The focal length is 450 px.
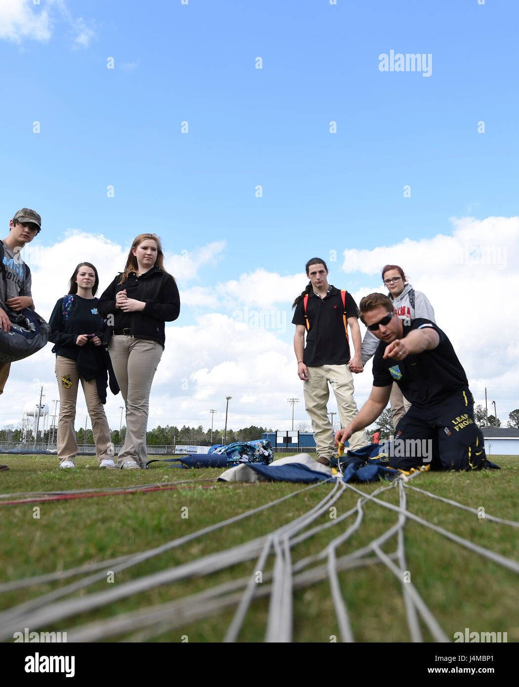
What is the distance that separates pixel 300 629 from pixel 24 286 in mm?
4275

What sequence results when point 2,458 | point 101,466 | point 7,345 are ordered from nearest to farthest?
1. point 7,345
2. point 101,466
3. point 2,458

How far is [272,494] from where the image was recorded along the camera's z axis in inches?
88.3

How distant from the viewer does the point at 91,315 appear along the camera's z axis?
509cm

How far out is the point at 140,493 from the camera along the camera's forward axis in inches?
95.5

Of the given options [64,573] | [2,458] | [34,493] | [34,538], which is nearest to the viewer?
[64,573]

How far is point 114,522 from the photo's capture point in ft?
5.18

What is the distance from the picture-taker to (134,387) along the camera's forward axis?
4473mm

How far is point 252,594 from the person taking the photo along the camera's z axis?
2.87 ft

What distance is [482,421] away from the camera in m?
73.6

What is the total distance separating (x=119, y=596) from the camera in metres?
0.86

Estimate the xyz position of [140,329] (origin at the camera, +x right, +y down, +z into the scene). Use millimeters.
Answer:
(-1178, -139, 4488)

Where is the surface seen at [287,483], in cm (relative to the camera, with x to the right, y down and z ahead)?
(17, 86, 279)

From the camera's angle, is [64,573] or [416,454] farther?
[416,454]

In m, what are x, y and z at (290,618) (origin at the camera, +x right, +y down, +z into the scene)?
(0.05, 0.46, 0.76)

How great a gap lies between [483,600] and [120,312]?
13.9 ft

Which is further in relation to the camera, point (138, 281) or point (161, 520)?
point (138, 281)

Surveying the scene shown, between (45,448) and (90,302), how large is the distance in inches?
1901

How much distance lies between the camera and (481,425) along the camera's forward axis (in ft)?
225

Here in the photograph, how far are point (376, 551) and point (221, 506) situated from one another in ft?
2.94

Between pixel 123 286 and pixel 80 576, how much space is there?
13.4 feet

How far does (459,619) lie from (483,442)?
10.7 feet

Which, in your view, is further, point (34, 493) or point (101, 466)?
point (101, 466)
